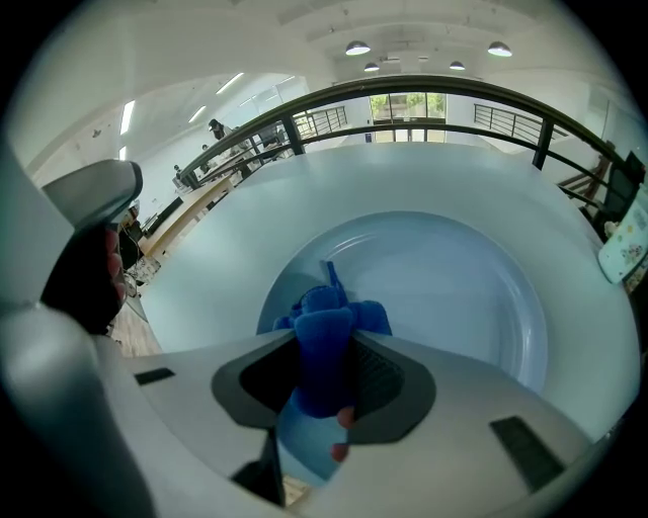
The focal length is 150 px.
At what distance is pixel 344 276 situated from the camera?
0.17 metres

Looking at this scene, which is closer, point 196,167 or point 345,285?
point 345,285

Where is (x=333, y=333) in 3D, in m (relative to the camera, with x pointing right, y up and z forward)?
(0.007, -0.050, 0.087)

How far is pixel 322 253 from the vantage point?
178mm

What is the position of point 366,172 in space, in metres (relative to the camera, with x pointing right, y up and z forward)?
(0.108, 0.201, 0.347)

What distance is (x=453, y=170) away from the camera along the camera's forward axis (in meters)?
0.27

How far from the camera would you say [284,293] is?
151 mm

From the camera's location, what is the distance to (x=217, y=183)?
0.91 m

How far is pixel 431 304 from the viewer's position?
124 millimetres

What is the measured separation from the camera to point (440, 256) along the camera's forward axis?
0.14m

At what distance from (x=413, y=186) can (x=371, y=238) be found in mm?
183

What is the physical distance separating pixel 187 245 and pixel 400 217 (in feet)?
1.75

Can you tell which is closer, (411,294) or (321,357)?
(321,357)

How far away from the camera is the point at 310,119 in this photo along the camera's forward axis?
373.1 centimetres

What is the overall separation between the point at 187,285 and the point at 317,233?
28.1 centimetres

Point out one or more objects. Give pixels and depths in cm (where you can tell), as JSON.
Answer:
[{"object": "railing", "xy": [446, 96]}, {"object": "pale blue round plate", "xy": [456, 294], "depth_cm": 12.0}, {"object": "bunched dark blue cloth", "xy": [326, 329], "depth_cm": 8.7}]

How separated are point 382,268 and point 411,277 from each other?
3.3cm

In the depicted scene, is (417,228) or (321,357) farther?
(417,228)
